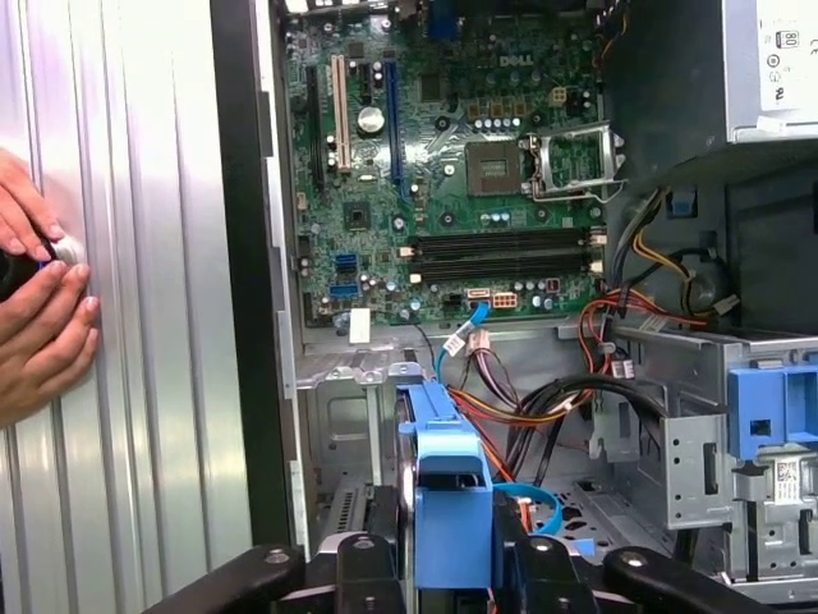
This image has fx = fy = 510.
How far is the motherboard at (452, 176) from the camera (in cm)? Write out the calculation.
True size: about 22.8 cm
Endpoints: (447, 35), (459, 320)
Apparent size = sqrt((459 - 447)^2 + (320 - 35)^2) = 285 px
Distance from the camera = focal length * true size / apparent size = 510 * 22.8 / 285 = 40.8 cm
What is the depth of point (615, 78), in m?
0.389
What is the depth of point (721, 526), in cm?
27.8
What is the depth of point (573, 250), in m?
0.407
